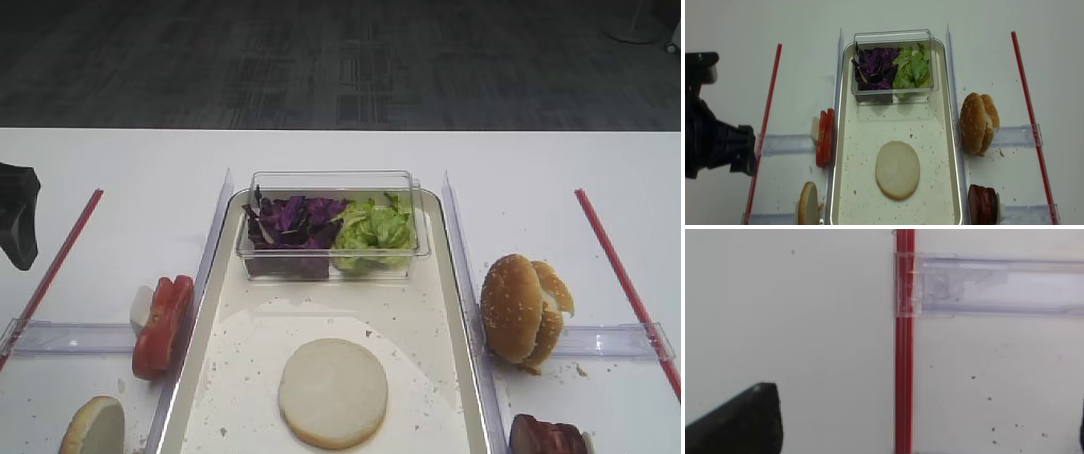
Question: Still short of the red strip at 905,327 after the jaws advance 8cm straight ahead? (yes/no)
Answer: yes

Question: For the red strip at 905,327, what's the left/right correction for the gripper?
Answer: Roughly 1.5cm left for the red strip at 905,327.

